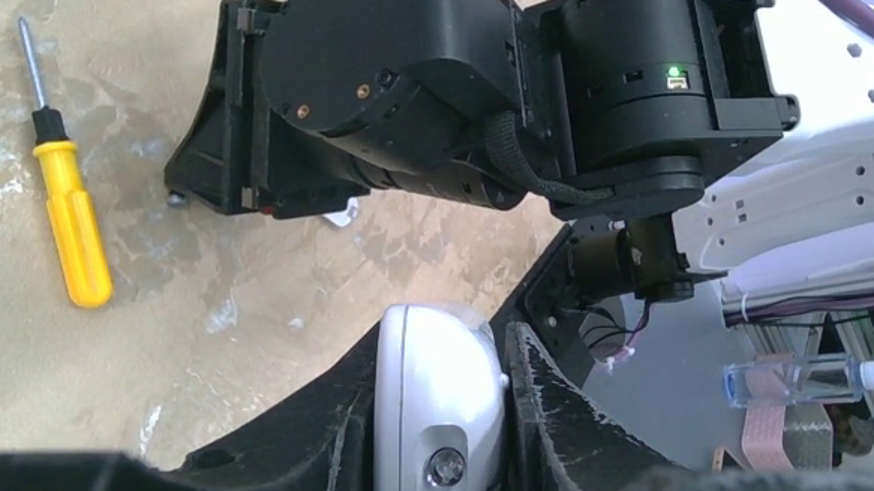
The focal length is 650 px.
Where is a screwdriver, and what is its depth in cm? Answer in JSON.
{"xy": [87, 279], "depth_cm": 30.6}
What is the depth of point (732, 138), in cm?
21.0
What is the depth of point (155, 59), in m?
0.372
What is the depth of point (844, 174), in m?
0.404
